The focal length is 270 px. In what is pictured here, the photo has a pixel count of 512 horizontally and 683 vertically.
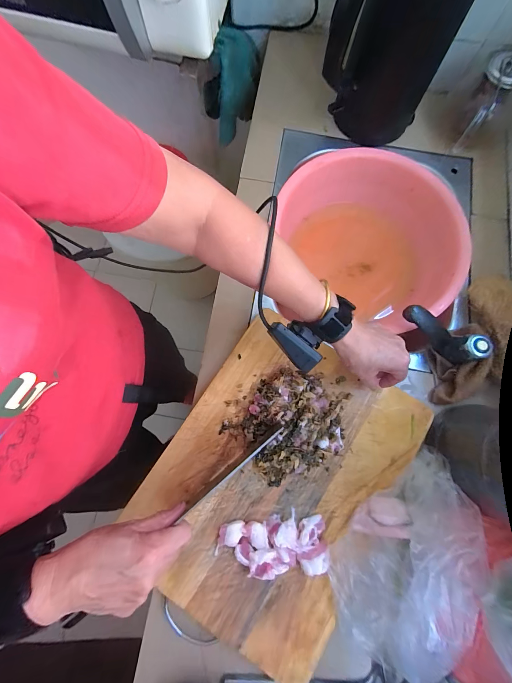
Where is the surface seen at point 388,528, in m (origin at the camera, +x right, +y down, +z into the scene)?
(0.171, 0.242, 0.355)

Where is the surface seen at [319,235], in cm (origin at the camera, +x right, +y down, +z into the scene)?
(14.2, -23.6, 61.1)

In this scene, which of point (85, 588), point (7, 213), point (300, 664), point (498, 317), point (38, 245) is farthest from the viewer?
point (498, 317)

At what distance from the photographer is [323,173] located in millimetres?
533

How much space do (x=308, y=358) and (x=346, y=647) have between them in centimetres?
39.3

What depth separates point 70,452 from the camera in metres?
0.266

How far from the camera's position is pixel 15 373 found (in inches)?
6.48

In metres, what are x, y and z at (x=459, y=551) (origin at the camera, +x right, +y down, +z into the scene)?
(0.197, 0.204, 0.266)

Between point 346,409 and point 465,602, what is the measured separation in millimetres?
217

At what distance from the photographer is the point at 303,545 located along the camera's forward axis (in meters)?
0.350

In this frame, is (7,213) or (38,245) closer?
(7,213)

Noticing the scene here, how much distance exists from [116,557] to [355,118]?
0.724 m

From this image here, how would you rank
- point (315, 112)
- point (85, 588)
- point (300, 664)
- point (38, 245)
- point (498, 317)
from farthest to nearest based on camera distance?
1. point (315, 112)
2. point (498, 317)
3. point (300, 664)
4. point (85, 588)
5. point (38, 245)

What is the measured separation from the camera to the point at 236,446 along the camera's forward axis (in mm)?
390

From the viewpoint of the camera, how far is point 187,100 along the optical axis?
2.368 ft

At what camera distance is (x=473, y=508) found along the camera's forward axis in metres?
0.302

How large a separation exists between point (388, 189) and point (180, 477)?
25.20 inches

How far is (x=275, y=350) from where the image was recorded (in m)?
0.421

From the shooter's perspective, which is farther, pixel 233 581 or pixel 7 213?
pixel 233 581

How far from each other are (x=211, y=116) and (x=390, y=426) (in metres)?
0.880

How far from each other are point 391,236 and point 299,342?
0.410m

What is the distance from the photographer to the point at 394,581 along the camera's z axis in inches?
12.23
